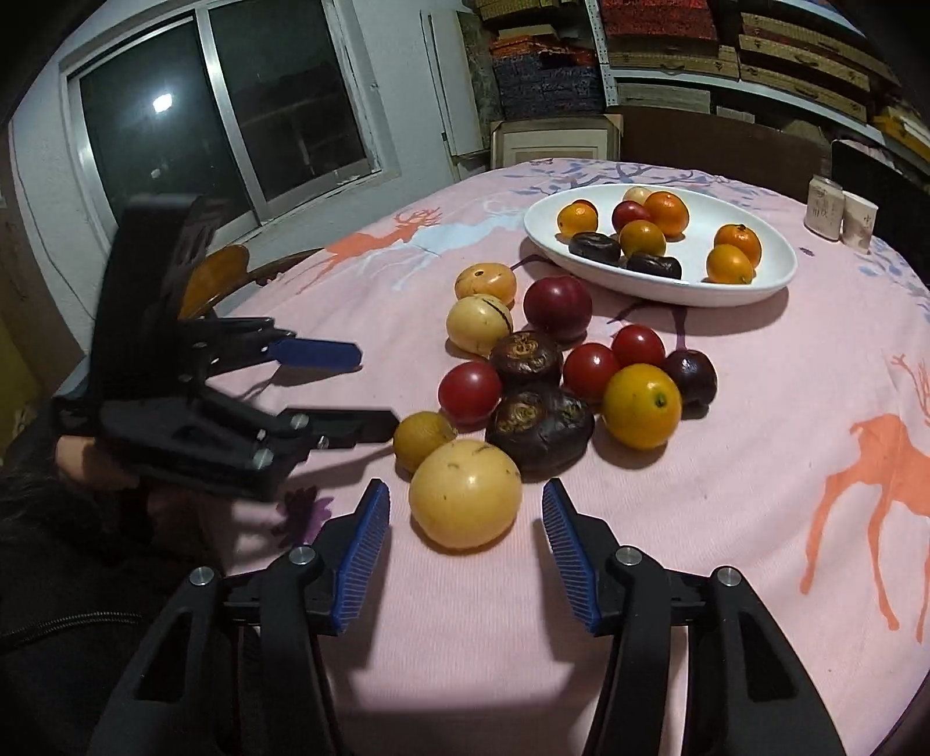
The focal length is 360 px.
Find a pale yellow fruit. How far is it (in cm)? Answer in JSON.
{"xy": [466, 489], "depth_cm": 11.7}
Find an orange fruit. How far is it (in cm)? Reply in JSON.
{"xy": [669, 213], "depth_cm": 25.9}
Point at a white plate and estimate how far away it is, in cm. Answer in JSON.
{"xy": [712, 213], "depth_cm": 28.8}
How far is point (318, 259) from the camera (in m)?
0.407
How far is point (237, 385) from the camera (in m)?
0.243
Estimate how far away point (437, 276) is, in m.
0.307
